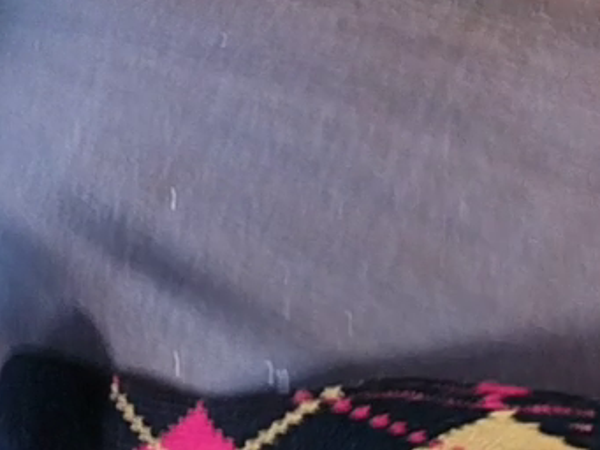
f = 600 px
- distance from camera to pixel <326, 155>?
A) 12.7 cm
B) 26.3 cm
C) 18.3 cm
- A
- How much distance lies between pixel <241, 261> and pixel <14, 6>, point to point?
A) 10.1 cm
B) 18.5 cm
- B
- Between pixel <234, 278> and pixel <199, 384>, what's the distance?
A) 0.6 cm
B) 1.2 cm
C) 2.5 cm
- C
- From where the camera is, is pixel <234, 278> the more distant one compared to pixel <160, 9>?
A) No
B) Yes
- A
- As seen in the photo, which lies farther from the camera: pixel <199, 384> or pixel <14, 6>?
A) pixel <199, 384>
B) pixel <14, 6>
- B
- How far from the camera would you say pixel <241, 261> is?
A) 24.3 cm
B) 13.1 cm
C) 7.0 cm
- B
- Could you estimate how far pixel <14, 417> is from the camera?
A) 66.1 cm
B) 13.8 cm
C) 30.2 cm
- B
